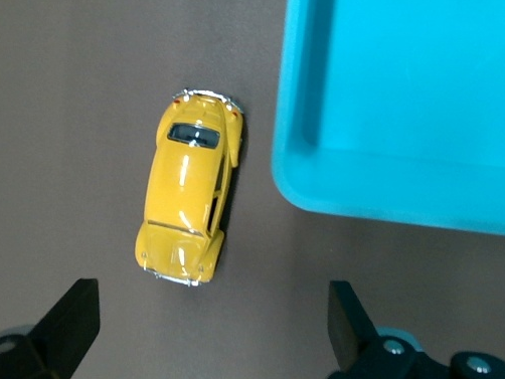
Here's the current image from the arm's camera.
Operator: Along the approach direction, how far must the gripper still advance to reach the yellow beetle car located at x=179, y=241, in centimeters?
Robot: 4.0cm
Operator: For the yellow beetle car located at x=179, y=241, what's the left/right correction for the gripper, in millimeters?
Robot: 21mm to the left
